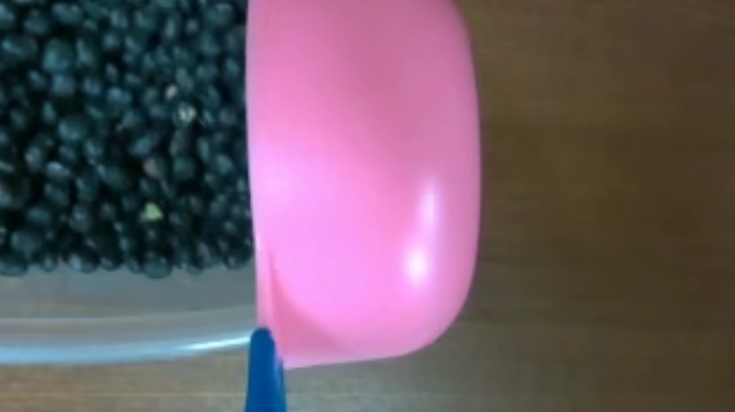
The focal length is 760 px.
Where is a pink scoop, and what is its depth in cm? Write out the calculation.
Position in the image: (363, 127)
Edges: (249, 163), (478, 155)
Size in pixels = √((478 − 249)² + (163 − 155)²) = 229 px
Actual size ≈ 3.8 cm
Distance from the camera = focal length × actual size ÷ size in pixels = 760 × 3.8 ÷ 229 = 12.6 cm
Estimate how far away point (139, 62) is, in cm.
22.3
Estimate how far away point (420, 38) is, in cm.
12.7
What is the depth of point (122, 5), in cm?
21.6
